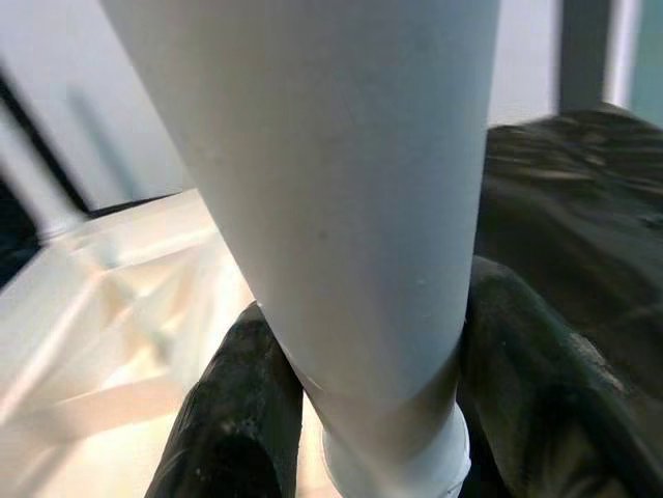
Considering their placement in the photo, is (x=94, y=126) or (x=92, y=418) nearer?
(x=92, y=418)

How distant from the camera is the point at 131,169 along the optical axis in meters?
0.73

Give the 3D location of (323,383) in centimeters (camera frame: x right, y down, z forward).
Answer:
(-0.1, 2.3, 6.6)

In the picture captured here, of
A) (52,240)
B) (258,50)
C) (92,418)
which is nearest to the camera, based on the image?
(258,50)

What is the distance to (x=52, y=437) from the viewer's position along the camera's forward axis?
0.25 m

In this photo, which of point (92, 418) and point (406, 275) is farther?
point (92, 418)

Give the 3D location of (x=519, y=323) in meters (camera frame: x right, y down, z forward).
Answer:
(0.028, 0.012, 0.063)

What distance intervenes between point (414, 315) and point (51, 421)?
11.28 inches

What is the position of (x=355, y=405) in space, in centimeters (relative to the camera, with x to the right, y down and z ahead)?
(0.4, 2.7, 6.8)

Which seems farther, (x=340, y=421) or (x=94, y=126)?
(x=94, y=126)

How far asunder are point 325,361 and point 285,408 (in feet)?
0.04

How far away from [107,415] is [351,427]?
0.24 m

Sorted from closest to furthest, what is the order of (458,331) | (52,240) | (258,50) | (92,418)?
(258,50), (458,331), (92,418), (52,240)

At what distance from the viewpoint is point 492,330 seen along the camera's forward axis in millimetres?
64

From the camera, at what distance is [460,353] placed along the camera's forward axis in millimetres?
73

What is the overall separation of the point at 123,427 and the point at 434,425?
0.23m

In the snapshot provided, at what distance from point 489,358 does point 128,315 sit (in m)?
0.33

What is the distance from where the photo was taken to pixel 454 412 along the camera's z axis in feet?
0.27

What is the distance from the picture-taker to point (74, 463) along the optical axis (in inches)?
9.02

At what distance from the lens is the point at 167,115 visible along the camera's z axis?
0.177 feet

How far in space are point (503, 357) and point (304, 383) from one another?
32 mm

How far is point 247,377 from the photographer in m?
0.06

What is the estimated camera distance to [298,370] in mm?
68
